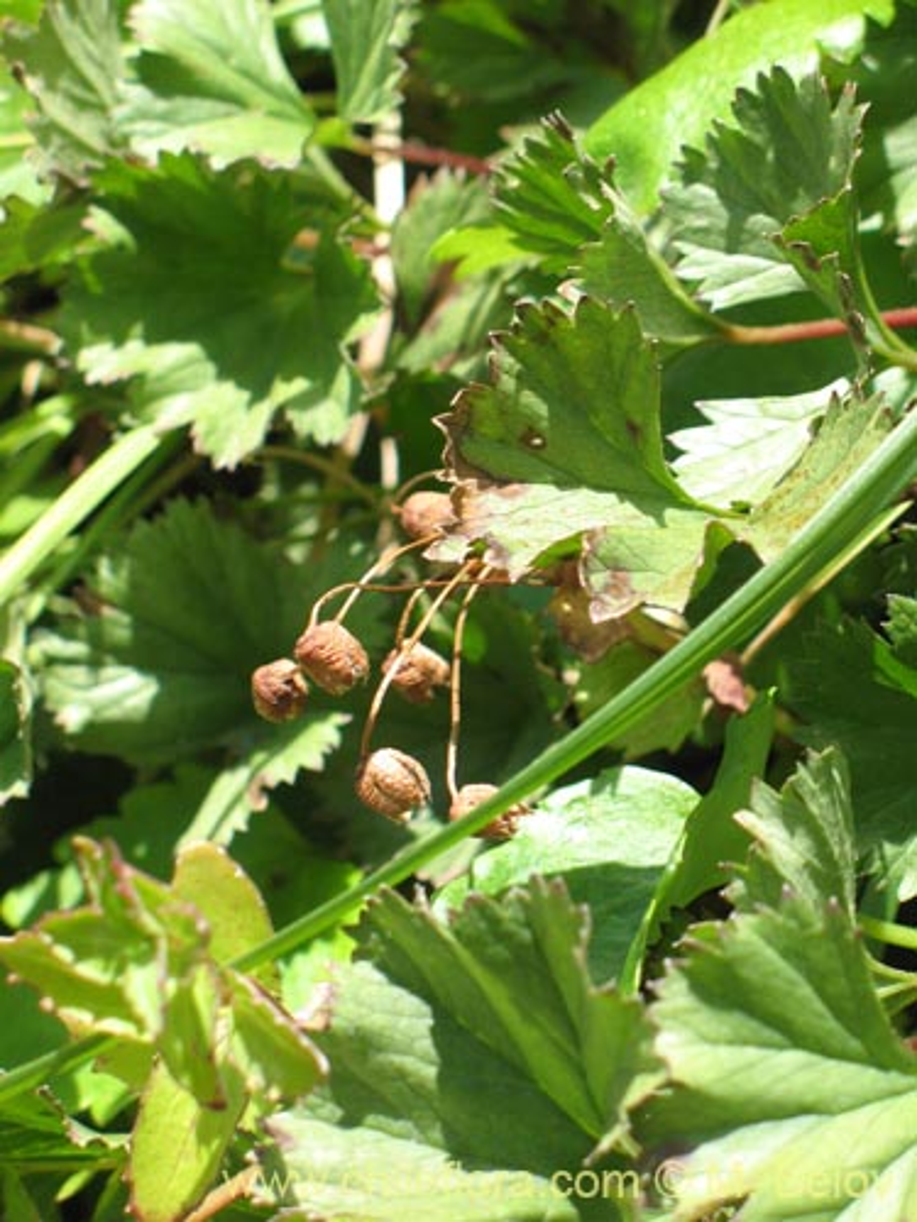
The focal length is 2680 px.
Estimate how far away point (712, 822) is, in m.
0.192
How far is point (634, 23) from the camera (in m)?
0.266
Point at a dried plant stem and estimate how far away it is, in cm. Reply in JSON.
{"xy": [458, 687], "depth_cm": 22.5}
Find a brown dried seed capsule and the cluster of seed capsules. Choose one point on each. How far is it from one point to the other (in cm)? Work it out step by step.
Brown dried seed capsule: at (500, 822), depth ≈ 20.1 cm
Cluster of seed capsules: at (399, 673), depth ≈ 21.5 cm
Gap in the image plane ≈ 1.3 cm
Depth gap = 21.5 − 20.1 = 1.4 cm
Straight-line distance = √(gap in the image plane² + depth gap²) = √(1.3² + 1.4²) = 1.9 cm
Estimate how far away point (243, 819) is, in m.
0.228
